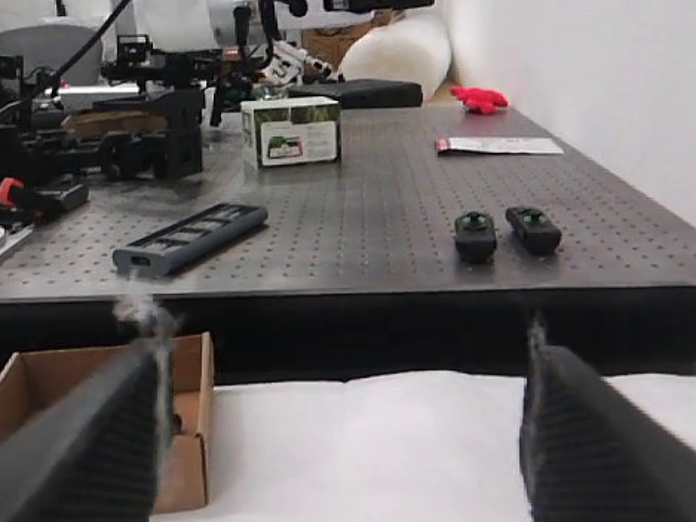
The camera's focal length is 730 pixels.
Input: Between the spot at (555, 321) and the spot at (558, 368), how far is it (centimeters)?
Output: 56.8 cm.
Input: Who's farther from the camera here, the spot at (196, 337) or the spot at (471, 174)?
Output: The spot at (471, 174).
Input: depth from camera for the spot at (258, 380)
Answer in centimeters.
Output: 63.4 cm.
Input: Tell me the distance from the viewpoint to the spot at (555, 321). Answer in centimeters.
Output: 65.6 cm.
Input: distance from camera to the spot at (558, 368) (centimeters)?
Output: 11.0 cm.
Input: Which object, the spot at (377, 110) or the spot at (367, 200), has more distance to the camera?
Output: The spot at (377, 110).
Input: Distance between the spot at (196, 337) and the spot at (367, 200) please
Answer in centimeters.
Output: 39.7 cm.
